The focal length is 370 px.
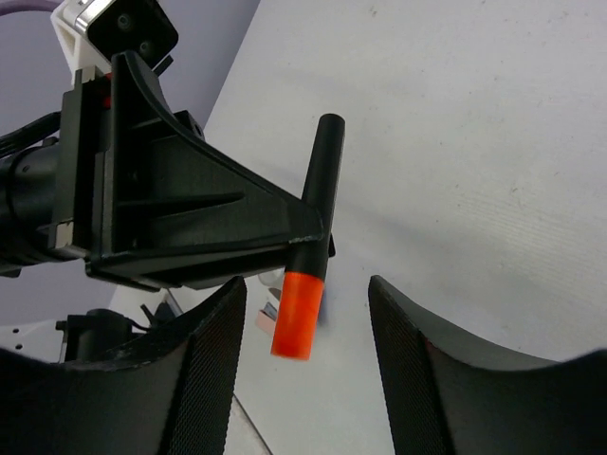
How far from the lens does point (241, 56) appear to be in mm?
633

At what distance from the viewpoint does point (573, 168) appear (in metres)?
0.241

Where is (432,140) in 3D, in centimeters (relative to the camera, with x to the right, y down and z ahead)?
(10.6, -8.0, 32.2)

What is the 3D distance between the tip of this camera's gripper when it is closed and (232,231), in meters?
0.035

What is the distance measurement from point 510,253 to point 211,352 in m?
0.226

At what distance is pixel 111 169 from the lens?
0.151m

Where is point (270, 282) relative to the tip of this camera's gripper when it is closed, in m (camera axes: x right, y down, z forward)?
(-0.044, 0.037, 0.268)

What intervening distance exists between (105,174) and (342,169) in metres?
0.269

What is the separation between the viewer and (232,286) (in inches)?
5.33

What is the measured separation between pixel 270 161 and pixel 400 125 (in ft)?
0.631

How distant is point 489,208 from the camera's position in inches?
10.74

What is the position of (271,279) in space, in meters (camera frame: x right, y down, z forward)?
(-0.044, 0.051, 0.418)

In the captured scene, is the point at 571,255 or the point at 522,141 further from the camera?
the point at 522,141

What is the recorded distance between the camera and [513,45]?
292 mm

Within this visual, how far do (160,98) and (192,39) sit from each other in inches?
22.05

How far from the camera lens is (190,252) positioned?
0.148 meters

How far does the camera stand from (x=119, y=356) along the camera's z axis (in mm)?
77

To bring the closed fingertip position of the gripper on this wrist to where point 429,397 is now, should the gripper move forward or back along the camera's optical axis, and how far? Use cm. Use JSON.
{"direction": "back", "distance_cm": 7.1}

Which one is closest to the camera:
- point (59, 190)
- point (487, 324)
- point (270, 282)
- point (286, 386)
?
point (59, 190)

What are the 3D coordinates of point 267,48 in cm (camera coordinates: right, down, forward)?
(-6.7, -28.6, 57.4)

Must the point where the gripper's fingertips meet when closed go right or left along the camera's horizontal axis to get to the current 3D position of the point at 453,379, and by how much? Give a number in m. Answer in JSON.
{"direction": "right", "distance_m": 0.026}

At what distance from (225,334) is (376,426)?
225mm

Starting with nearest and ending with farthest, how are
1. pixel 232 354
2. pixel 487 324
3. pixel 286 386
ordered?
1. pixel 232 354
2. pixel 487 324
3. pixel 286 386

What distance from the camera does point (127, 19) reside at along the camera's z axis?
0.615 feet

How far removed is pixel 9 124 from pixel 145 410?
0.660 metres

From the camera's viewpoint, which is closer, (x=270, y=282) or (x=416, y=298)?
(x=416, y=298)

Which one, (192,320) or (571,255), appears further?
(571,255)
